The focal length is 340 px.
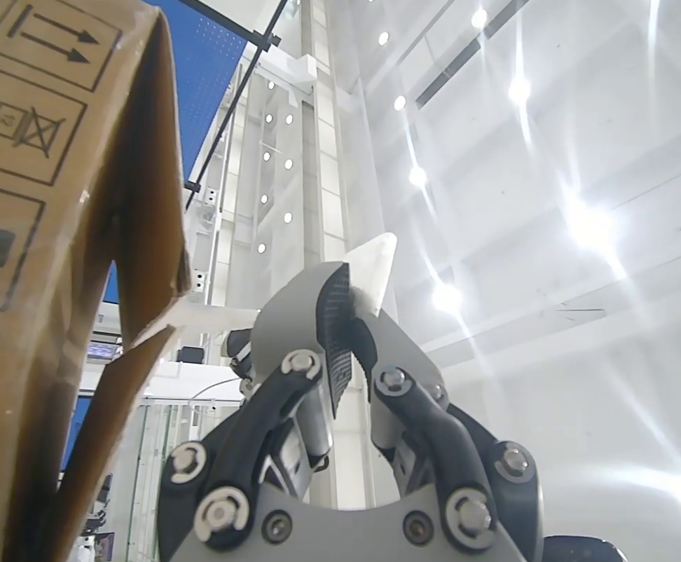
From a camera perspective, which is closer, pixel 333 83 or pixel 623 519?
pixel 623 519

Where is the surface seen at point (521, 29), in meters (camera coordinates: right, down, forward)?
(2.557, -3.578, 4.577)

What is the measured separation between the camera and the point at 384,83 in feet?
21.204

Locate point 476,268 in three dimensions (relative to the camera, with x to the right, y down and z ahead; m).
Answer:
(1.949, -0.176, 4.761)

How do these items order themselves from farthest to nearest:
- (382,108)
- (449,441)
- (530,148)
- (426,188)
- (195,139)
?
(382,108)
(426,188)
(530,148)
(195,139)
(449,441)

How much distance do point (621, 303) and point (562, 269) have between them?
72.5 centimetres

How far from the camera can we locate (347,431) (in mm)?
5254

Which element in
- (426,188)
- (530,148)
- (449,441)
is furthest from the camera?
(426,188)

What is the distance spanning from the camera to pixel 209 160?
2.766 meters

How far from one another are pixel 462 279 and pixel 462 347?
38.60 inches

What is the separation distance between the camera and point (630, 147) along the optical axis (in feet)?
11.548

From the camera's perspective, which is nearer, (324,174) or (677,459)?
(677,459)

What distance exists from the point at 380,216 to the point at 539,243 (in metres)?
2.698

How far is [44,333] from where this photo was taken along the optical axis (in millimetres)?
80

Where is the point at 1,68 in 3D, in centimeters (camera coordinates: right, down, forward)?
(-9.3, -5.8, 8.7)

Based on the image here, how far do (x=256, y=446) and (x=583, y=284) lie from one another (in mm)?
4645

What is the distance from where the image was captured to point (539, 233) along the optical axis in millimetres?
4192

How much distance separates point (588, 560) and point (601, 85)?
5.128 m

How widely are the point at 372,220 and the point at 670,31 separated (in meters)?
4.479

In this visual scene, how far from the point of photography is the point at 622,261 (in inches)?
138.07

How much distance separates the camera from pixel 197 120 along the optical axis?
242.3 centimetres

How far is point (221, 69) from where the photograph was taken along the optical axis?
2.138 meters

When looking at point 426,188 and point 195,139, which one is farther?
point 426,188
